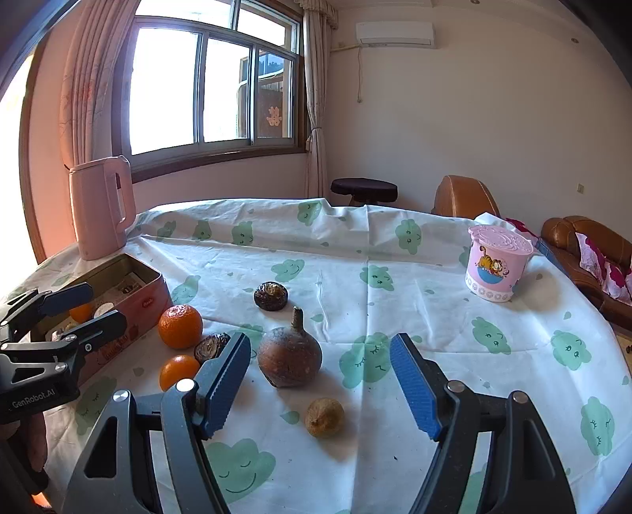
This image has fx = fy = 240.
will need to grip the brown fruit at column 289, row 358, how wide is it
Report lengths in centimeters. about 4.7 cm
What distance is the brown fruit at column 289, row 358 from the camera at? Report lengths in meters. about 0.160 m
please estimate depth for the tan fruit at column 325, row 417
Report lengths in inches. about 5.3 in
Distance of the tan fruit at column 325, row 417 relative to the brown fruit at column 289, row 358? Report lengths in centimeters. about 4.8 cm
